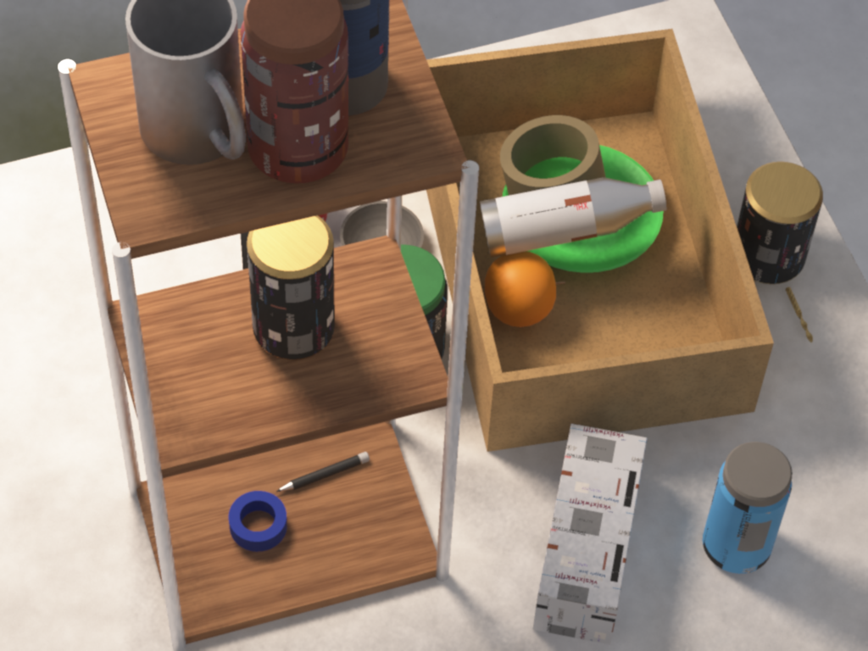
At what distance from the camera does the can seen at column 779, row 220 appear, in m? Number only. 2.17
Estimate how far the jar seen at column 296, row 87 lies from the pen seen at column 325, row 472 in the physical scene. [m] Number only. 0.70
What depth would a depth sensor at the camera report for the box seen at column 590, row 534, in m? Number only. 2.02
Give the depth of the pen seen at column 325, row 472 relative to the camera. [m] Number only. 2.10
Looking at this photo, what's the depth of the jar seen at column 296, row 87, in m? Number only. 1.46
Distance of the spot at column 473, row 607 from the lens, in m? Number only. 2.05
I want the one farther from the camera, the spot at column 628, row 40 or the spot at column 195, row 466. spot at column 628, row 40
